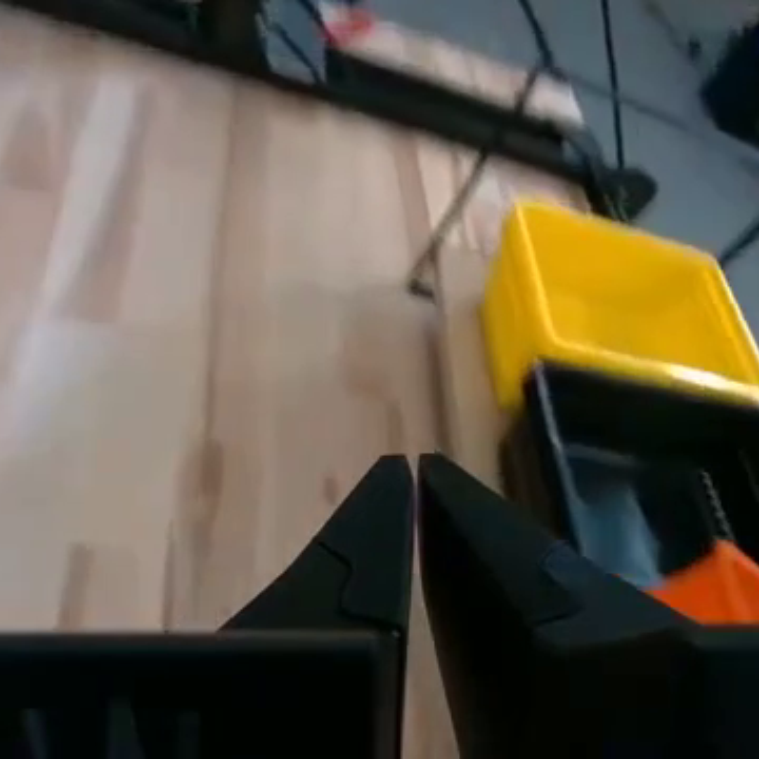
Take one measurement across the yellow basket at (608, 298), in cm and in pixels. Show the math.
True size ≈ 15.1 cm
Opposite edges: (483, 306), (734, 301)
Size in pixels = √((734 - 483)² + (306 - 301)²) = 251 px
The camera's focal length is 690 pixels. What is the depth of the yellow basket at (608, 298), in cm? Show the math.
Depth = focal length × true size / size in pixels = 690 × 15.1 / 251 = 41.5 cm
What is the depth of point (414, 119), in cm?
60.5
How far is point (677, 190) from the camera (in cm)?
260.4
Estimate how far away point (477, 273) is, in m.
0.456
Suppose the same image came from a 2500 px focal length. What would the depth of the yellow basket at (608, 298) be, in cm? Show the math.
Depth = focal length × true size / size in pixels = 2500 × 15.1 / 251 = 150.4 cm
